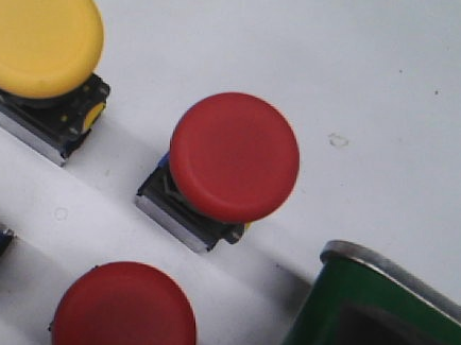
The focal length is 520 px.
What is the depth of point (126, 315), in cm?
13.6
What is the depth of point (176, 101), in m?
0.229
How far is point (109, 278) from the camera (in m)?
0.138
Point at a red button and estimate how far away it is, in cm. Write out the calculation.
Pixel: (123, 330)
Edges: (52, 337), (195, 337)
Apparent span = 195 - 52 = 143 px
True span ≈ 3.8 cm
Depth = focal length * true span / apparent span = 520 * 3.8 / 143 = 13.8 cm
